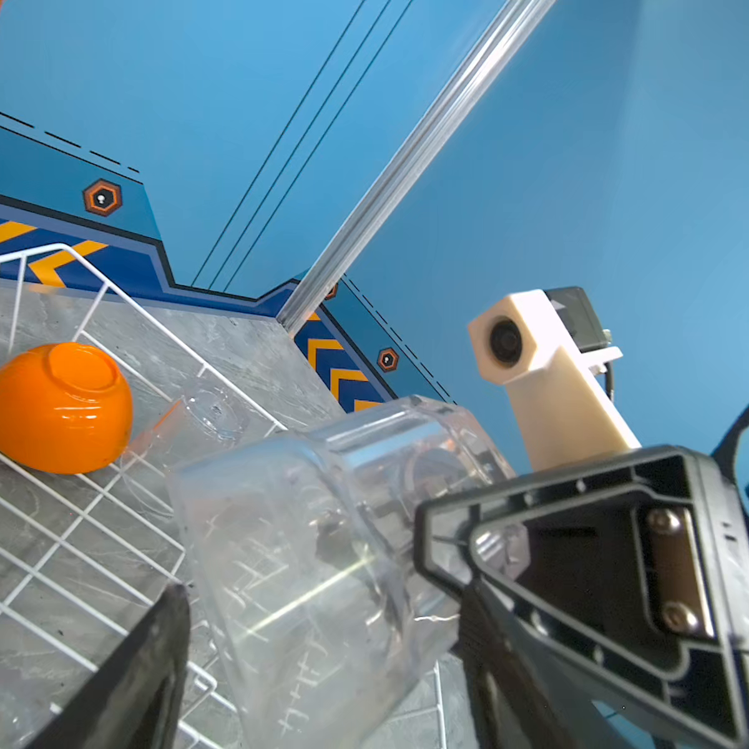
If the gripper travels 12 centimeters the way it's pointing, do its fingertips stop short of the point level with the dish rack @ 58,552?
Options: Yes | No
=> Yes
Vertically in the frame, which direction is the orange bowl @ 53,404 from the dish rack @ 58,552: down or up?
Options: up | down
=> up
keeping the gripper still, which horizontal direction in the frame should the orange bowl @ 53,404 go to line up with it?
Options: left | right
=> right
